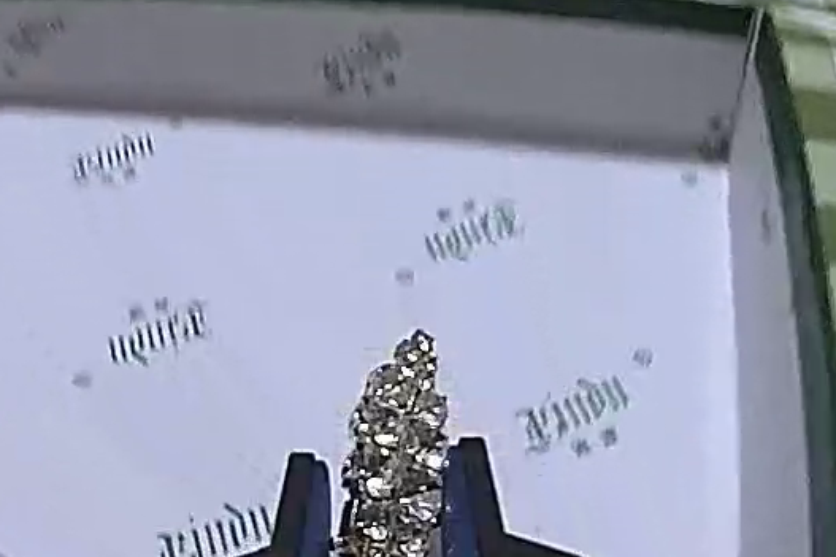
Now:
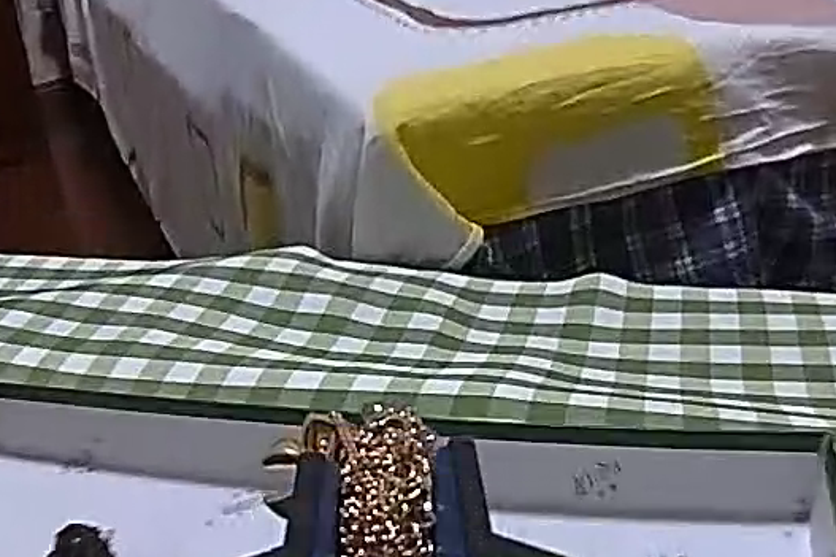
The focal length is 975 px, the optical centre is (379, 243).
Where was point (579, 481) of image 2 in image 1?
[334, 68]
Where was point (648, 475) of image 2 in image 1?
[455, 62]
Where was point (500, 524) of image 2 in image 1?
[204, 140]
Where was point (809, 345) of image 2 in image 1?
out of view
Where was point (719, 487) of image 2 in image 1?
[572, 90]
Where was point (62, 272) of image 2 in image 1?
out of view
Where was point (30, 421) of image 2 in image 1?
out of view
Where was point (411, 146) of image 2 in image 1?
out of view
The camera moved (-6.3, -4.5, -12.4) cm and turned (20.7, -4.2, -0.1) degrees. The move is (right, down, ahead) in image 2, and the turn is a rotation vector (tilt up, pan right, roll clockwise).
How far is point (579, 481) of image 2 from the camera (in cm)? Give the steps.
Same point in image 1: (334, 68)
Lens distortion: too large to triangulate
Estimated depth ≈ 31.8 cm
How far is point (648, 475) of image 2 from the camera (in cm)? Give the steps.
Same point in image 1: (455, 62)
Lens distortion: too large to triangulate
Estimated depth ≈ 31.1 cm
